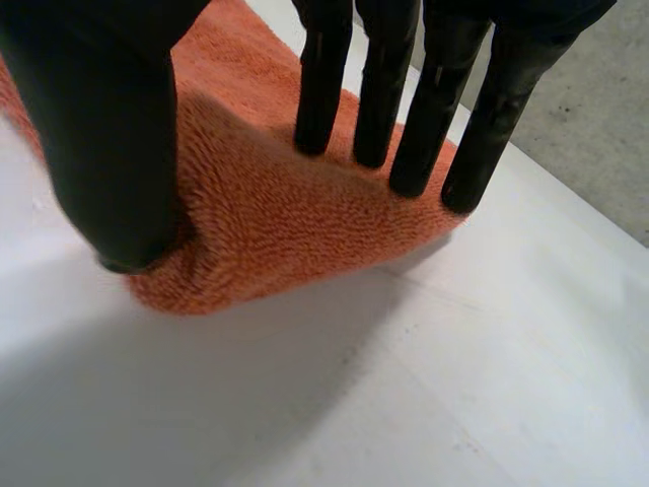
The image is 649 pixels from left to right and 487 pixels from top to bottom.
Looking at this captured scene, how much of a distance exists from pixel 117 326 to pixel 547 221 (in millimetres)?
388

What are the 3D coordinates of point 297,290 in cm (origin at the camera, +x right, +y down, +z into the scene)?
(-0.9, 1.9, 15.5)

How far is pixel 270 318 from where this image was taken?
139mm

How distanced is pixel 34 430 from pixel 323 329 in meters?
0.09

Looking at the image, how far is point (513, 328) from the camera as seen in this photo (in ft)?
0.70

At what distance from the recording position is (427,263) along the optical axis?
0.22 m

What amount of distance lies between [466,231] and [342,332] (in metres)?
0.16

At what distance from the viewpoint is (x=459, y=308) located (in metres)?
0.20

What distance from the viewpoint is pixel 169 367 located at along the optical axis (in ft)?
0.36

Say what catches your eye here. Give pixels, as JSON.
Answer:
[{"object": "towel", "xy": [294, 224]}]

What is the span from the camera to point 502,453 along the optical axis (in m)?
0.15

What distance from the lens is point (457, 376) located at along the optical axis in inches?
6.47

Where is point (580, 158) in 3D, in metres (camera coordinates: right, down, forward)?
(0.365, -0.115, 0.557)

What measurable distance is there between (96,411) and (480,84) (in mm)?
650

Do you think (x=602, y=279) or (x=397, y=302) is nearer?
(x=397, y=302)

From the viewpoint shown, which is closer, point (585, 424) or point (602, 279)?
point (585, 424)

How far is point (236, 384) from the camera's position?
0.382ft
